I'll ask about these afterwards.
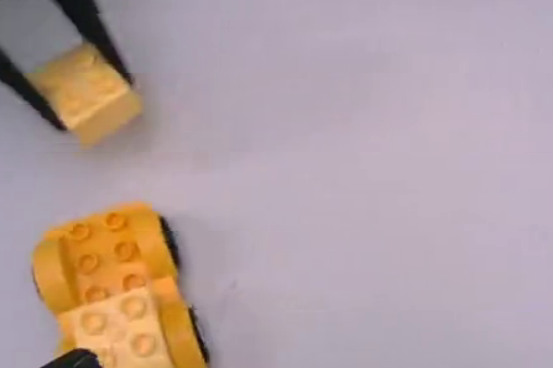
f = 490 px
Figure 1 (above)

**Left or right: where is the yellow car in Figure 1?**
left

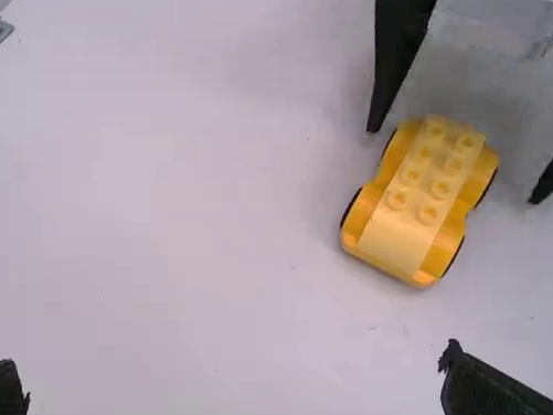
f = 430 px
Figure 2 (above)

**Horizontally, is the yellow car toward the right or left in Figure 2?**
right

